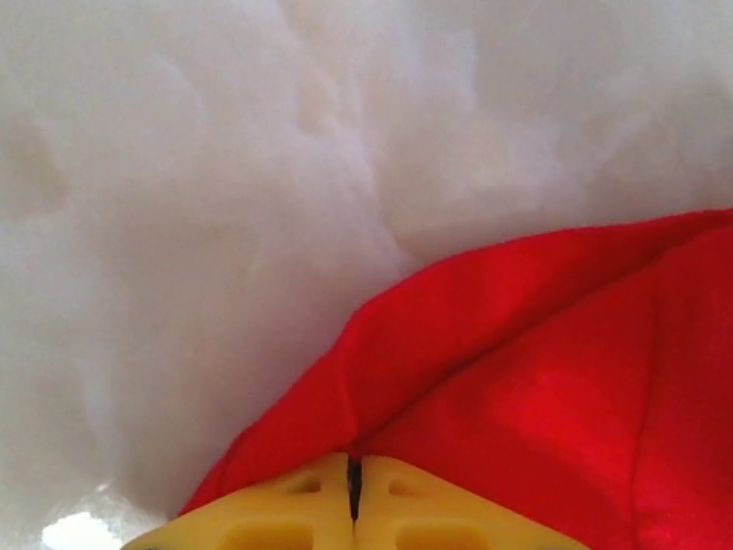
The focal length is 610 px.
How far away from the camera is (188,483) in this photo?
90 mm

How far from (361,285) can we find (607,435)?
0.153ft

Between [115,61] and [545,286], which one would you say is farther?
[545,286]

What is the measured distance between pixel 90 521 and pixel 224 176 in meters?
0.053

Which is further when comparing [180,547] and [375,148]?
[375,148]

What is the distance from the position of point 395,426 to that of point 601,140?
0.055 m

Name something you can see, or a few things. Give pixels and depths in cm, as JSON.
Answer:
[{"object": "red t-shirt", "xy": [609, 384], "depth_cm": 9.6}]

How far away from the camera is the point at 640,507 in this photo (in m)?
0.101

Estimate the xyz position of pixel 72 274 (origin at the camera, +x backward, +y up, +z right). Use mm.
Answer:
(-77, 0, -37)

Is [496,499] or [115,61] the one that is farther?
[496,499]

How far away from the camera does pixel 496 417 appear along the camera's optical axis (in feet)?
0.304

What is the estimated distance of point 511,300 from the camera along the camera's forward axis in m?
0.092

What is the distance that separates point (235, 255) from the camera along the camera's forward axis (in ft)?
0.272

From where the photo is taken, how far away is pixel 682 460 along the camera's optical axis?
0.098 m

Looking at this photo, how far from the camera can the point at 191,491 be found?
9.1cm

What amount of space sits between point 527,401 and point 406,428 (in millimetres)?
19

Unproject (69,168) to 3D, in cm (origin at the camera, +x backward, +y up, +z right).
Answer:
(-7.3, 1.3, -3.6)

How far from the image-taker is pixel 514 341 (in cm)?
9.3
